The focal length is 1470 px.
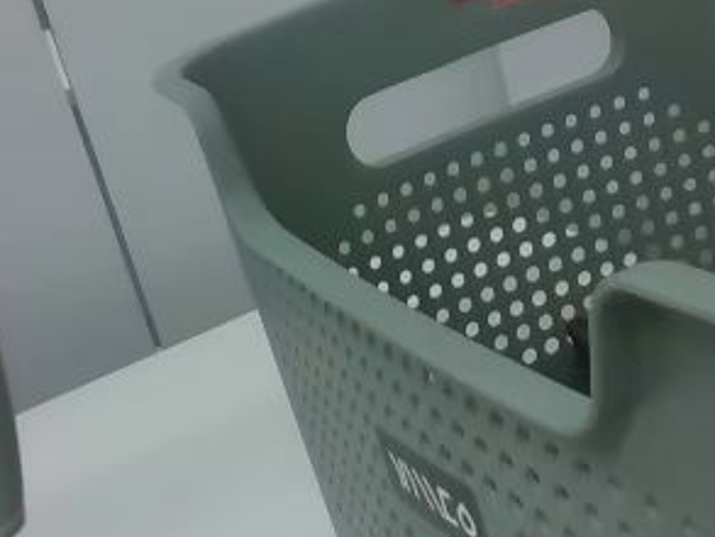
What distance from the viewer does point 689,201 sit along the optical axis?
575 mm

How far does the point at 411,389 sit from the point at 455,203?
0.675ft

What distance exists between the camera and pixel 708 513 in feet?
0.812

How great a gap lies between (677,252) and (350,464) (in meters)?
0.204

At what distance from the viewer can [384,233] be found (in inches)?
20.94

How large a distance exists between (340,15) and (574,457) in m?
0.261

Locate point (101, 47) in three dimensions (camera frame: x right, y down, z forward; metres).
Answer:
(-0.138, -0.119, 0.795)

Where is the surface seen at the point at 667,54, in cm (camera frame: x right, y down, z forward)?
(11.6, -8.0, 55.8)

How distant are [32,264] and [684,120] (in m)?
0.398

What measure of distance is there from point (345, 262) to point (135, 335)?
34.5 centimetres

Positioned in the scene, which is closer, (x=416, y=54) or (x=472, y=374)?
(x=472, y=374)

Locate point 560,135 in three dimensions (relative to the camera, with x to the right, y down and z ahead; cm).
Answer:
(7.6, -5.0, 55.4)

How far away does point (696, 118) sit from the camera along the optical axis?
1.860ft

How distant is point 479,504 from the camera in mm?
337

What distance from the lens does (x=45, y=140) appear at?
80.0 cm

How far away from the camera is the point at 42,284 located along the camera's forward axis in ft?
2.695

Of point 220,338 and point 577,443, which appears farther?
point 220,338

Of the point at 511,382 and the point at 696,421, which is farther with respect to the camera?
the point at 511,382

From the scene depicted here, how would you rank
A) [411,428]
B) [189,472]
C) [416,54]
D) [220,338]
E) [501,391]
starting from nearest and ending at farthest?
[501,391] → [411,428] → [416,54] → [189,472] → [220,338]

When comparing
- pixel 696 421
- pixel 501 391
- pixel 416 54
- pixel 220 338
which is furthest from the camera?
pixel 220 338

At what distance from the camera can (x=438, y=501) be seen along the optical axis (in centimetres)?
36.3

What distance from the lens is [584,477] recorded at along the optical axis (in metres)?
0.282

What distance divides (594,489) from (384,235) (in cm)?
26.0
